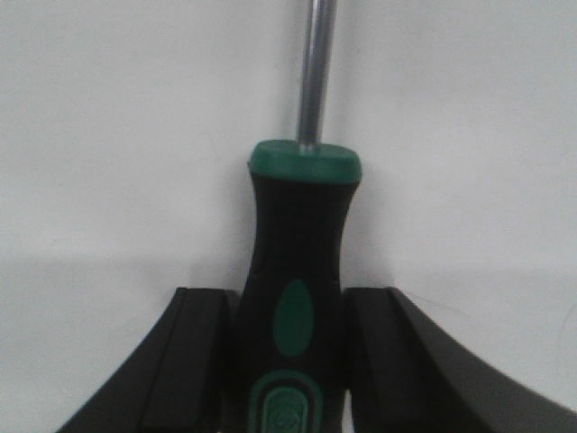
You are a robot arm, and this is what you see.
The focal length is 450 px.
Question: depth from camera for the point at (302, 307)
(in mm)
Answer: roughly 97 mm

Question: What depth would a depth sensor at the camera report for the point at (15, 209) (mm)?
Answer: roughly 115 mm

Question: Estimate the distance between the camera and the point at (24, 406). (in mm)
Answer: roughly 125 mm

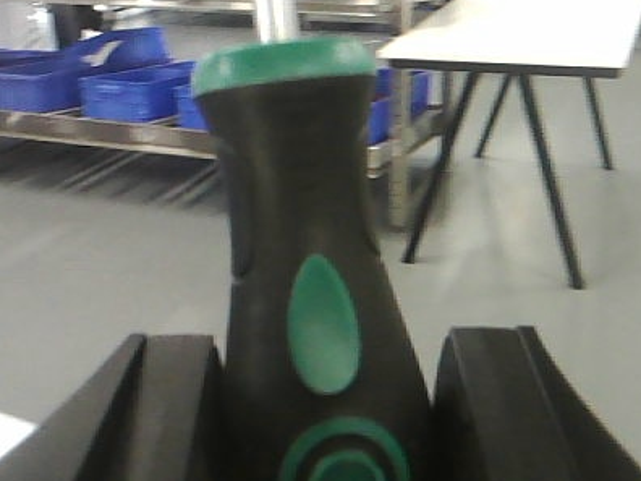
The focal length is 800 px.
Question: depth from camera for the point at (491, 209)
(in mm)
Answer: roughly 2803 mm

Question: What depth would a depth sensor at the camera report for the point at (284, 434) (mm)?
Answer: roughly 98 mm

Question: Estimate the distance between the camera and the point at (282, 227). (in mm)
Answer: roughly 103 mm

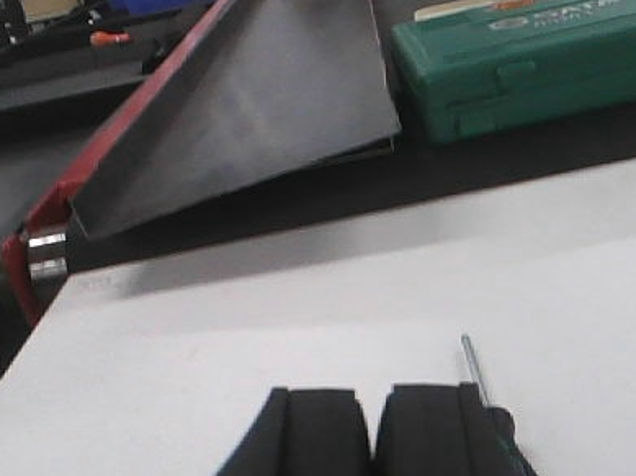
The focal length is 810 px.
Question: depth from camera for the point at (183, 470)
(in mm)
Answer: roughly 484 mm

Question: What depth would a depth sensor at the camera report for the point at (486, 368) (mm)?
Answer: roughly 506 mm

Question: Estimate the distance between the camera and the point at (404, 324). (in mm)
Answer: roughly 576 mm

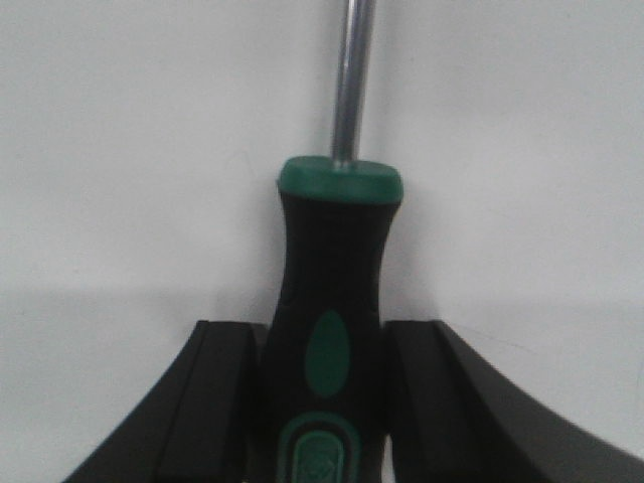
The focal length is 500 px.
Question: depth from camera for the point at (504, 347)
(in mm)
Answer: roughly 127 mm

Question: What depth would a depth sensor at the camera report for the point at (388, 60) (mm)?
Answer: roughly 112 mm

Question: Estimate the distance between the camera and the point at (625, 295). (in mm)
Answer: roughly 125 mm

